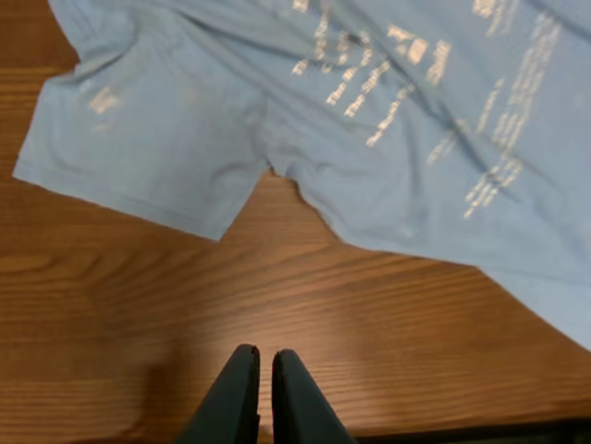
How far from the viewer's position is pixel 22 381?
0.354 m

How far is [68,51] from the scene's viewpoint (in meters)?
0.319

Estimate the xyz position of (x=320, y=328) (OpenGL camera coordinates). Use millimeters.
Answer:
(24, -104, -391)

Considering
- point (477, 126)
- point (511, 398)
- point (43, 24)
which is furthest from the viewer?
point (511, 398)

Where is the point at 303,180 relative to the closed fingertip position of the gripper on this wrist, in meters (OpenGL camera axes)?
(0.014, 0.071, -0.265)

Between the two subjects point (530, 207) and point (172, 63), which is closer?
point (172, 63)

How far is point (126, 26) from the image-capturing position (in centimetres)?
32.0

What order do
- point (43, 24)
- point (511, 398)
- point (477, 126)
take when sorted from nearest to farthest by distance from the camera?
point (43, 24) < point (477, 126) < point (511, 398)

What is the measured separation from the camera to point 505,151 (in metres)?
0.389

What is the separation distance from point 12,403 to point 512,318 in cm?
49.8

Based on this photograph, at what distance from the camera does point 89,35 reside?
1.038ft

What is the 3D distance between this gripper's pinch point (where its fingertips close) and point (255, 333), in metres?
0.298

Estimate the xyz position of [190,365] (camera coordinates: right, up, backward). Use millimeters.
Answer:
(-102, -138, -377)

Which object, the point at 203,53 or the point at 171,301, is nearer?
the point at 203,53

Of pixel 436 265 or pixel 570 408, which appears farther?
pixel 570 408

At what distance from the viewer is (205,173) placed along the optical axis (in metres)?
0.349

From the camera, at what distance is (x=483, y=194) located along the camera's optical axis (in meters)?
0.393

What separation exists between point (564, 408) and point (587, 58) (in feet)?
1.178

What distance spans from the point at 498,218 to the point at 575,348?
17.3cm

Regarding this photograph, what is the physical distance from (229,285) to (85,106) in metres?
0.199

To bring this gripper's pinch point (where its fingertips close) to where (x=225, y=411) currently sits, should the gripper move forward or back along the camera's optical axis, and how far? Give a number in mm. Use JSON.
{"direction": "back", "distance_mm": 33}

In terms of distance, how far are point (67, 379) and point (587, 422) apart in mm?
545

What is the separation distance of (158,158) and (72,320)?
0.169 meters

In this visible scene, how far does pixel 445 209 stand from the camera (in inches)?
15.31

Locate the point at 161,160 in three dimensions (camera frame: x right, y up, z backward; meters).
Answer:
(-0.117, 0.053, -0.342)

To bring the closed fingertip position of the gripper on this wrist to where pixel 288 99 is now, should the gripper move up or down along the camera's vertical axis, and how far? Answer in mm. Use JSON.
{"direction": "up", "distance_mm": 141}

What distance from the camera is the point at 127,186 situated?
341 millimetres
